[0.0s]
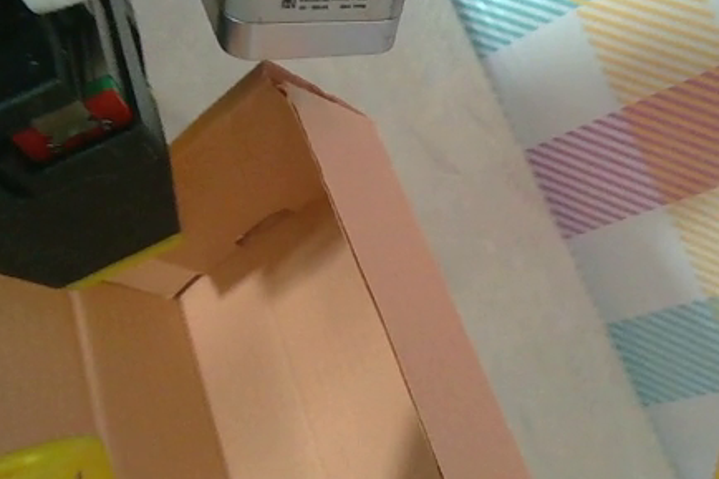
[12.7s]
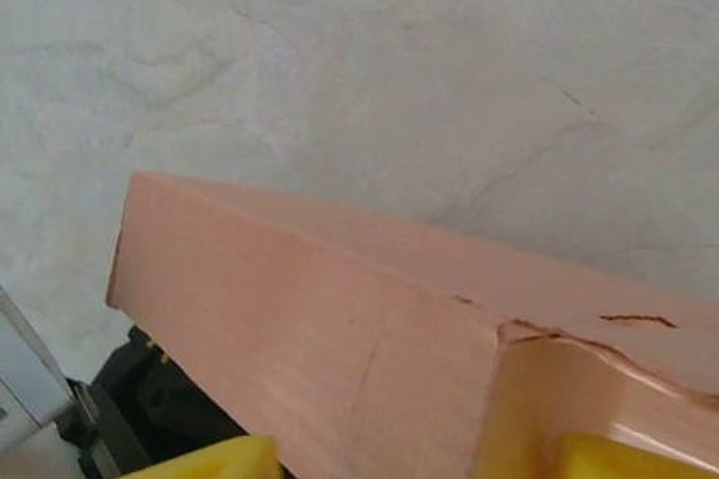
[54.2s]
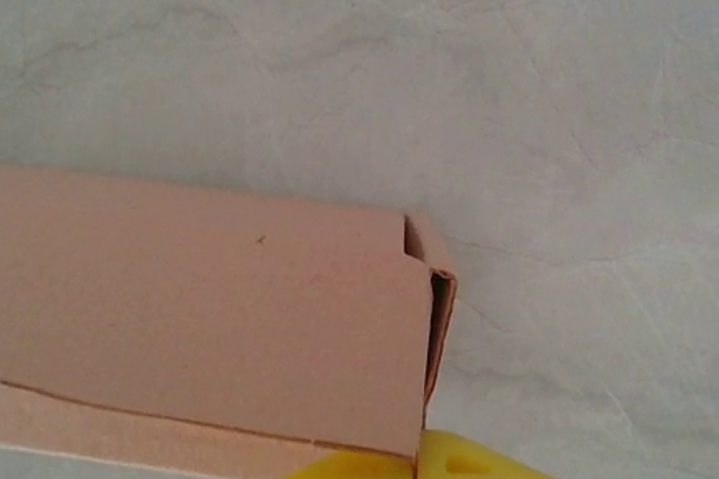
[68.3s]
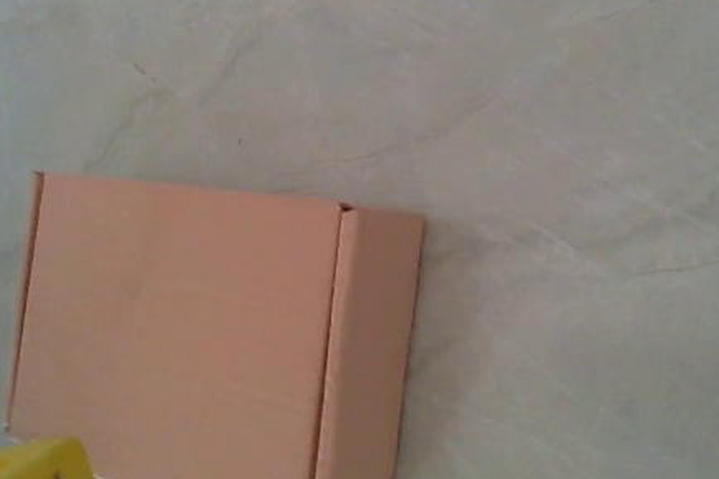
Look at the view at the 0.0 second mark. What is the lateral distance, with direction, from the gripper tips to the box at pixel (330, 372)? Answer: 23 mm to the left
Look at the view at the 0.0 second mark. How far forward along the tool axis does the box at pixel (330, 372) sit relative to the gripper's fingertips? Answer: 83 mm
